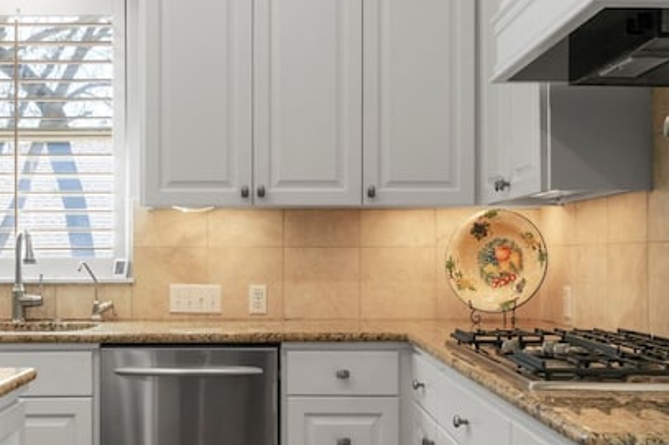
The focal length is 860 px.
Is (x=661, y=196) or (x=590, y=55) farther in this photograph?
(x=661, y=196)

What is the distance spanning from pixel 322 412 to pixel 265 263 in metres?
0.76

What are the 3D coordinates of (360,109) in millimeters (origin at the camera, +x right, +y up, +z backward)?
(94, 411, -3173)

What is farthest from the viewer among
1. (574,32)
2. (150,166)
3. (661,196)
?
(150,166)

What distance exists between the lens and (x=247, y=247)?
11.4ft

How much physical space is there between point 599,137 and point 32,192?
2190 millimetres

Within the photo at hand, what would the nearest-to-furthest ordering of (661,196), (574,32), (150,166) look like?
(574,32) → (661,196) → (150,166)

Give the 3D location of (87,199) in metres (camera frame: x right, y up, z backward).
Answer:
(-1.01, 0.09, -3.49)

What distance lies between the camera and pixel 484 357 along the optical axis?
2089mm

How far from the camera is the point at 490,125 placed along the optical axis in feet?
10.3

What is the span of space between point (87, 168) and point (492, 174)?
5.27 feet

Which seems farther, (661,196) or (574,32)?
(661,196)

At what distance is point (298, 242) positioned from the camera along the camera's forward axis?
3.48m

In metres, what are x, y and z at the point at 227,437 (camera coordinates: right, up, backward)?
(-0.36, -0.73, -2.88)

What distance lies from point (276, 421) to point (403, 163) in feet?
3.39

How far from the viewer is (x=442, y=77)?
10.5ft

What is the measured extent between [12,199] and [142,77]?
81 cm

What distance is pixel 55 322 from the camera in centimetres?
328

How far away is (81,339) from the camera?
2.81 meters

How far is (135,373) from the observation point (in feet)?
9.31

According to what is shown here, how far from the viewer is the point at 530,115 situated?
2.68 meters

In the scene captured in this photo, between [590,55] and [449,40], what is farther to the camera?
[449,40]

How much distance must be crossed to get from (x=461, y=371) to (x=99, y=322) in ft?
5.77
